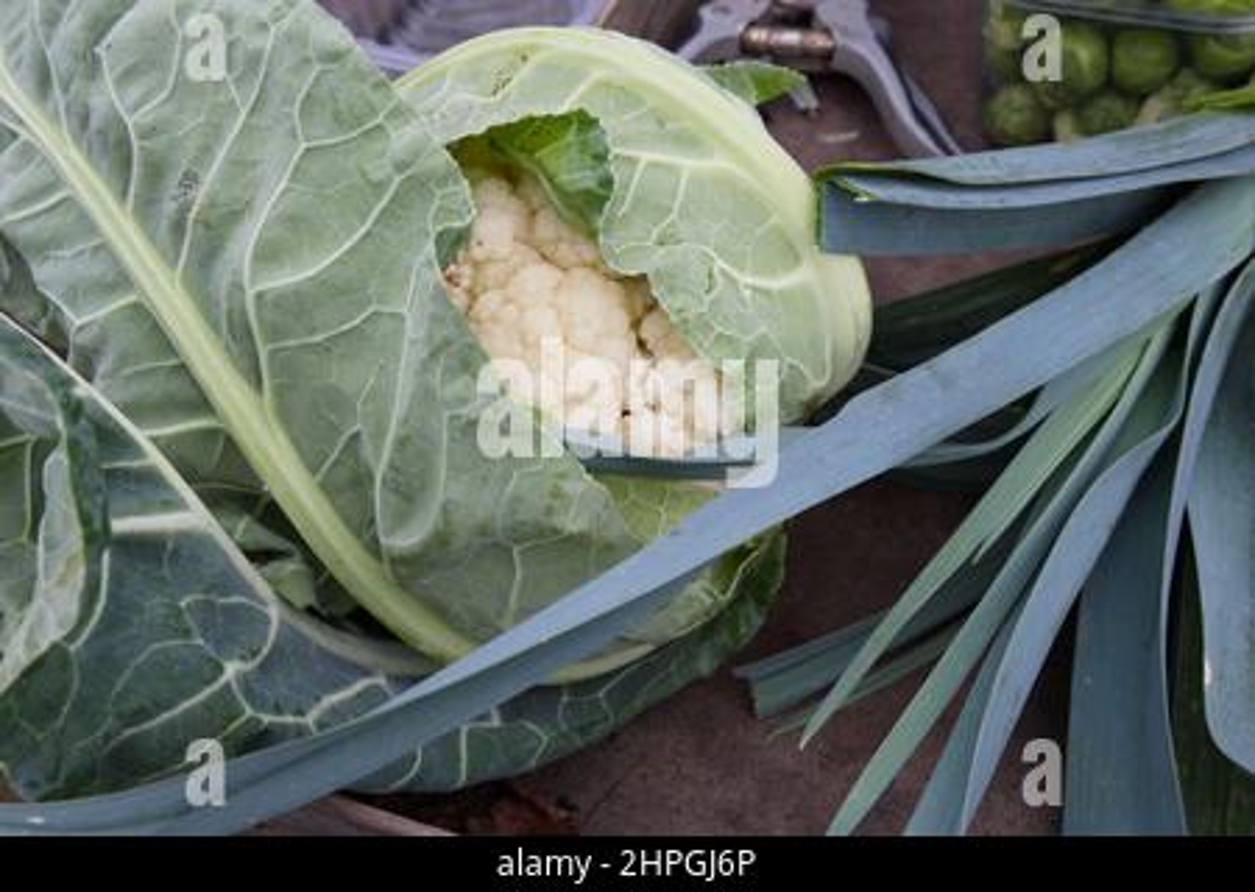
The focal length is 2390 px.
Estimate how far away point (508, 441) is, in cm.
74.4
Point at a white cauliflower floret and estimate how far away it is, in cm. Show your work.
Location: (578, 327)
Opposite edges: (475, 185), (695, 444)
Span in the image = √((695 − 475)² + (444 − 185)²) = 340 px
Actual span ≈ 11.6 cm
Distance = focal length × actual span ÷ span in the image = 2390 × 11.6 ÷ 340 = 81.5 cm
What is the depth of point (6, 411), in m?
0.740
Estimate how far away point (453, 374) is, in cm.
74.1
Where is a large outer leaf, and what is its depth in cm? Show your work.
Location: (679, 196)
Opposite edges: (495, 34), (863, 352)
Span in the image = √((863 − 495)² + (352 − 34)²) = 486 px
Actual span ≈ 16.8 cm
Distance = focal length × actual span ÷ span in the image = 2390 × 16.8 ÷ 486 = 82.6 cm
